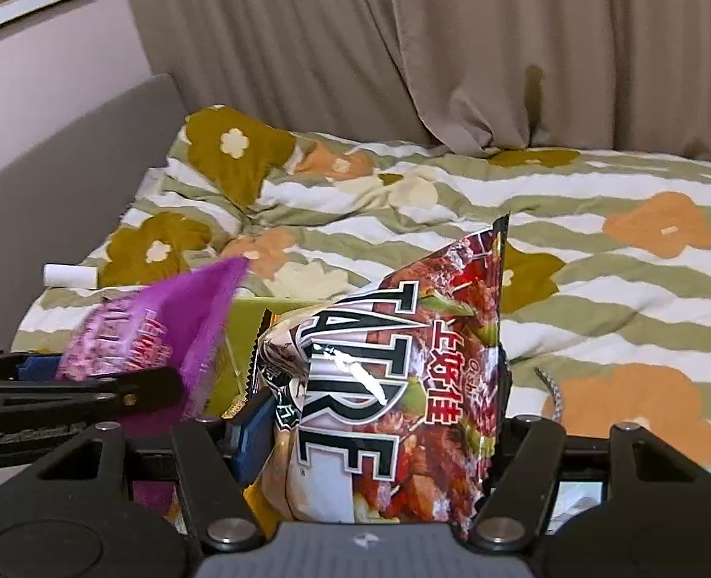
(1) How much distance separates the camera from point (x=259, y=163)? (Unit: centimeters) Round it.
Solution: 113 centimeters.
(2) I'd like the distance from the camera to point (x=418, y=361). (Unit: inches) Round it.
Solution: 4 inches.
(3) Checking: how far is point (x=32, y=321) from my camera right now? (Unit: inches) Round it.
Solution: 32 inches.
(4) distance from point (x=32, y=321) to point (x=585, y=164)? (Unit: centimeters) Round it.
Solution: 136 centimeters.
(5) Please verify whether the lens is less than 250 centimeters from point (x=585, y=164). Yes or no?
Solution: Yes.
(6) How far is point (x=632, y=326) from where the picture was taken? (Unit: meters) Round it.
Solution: 0.66 meters.
